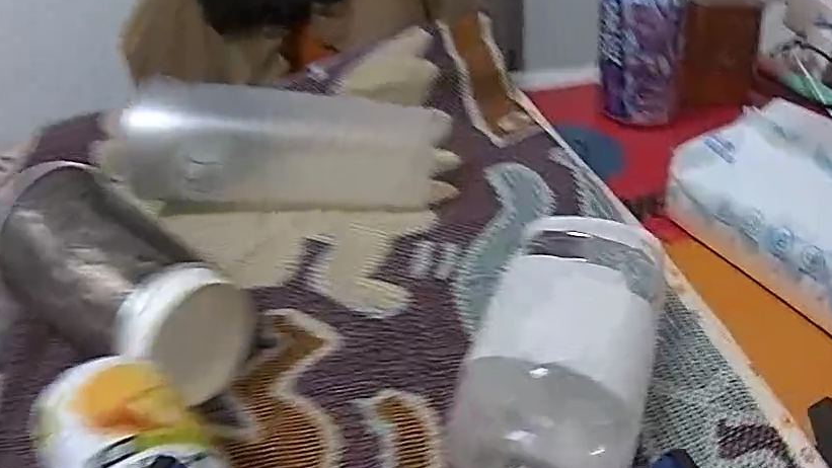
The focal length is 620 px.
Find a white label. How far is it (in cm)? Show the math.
Position in the image: (573, 314)
Endpoints: (493, 298), (654, 347)
Size in pixels = sqrt((654 - 493)**2 + (347 - 298)**2) = 168 px
Real size ~ 5.8 cm
Distance from the camera = focal length * real size / size in pixels = 620 * 5.8 / 168 = 21.4 cm
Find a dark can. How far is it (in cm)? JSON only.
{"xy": [640, 12], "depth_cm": 37.9}
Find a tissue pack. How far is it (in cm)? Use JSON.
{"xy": [775, 205], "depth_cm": 27.1}
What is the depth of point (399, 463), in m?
0.234
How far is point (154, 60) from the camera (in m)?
0.906
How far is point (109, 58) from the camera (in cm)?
149.3
